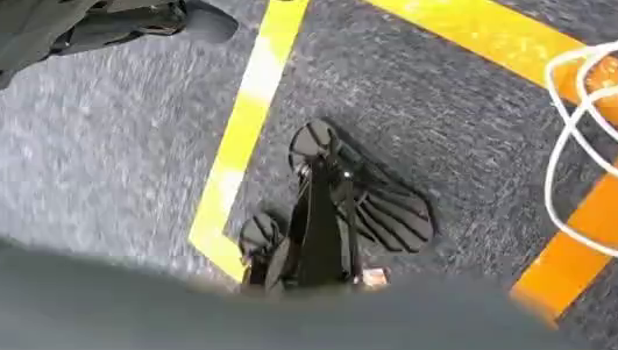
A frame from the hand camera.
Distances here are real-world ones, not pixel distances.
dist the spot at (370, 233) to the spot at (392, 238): 0.035m
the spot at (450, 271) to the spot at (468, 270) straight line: 0.025m
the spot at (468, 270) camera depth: 0.729m
